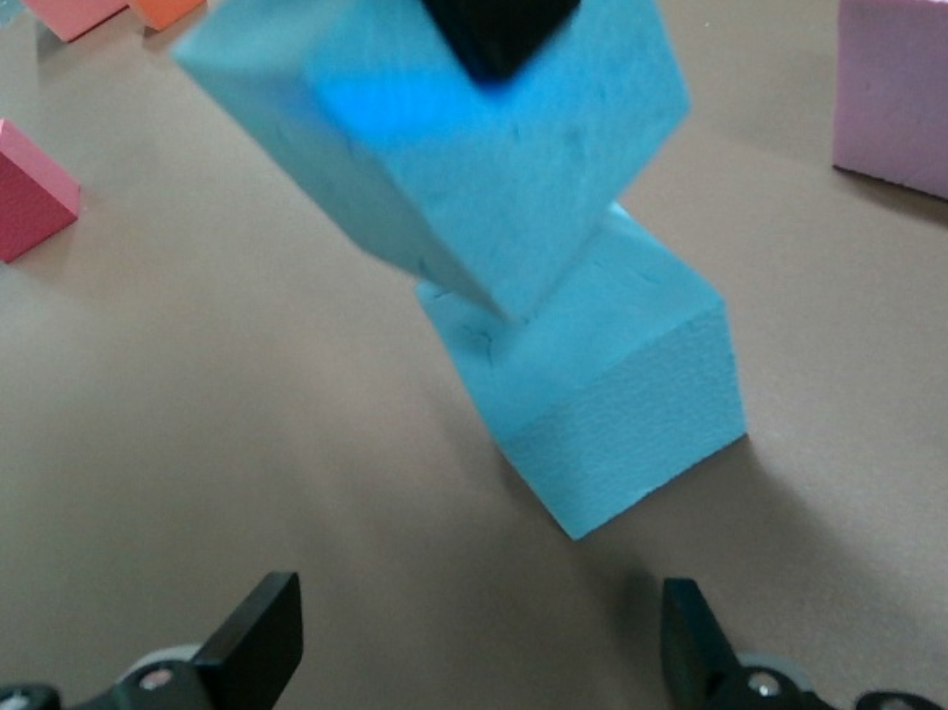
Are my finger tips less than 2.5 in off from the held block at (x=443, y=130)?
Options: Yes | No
No
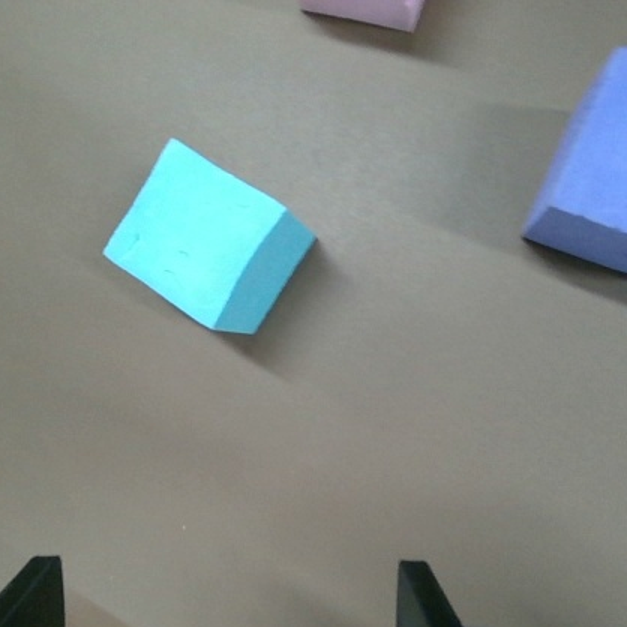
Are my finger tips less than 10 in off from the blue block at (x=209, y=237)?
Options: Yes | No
Yes
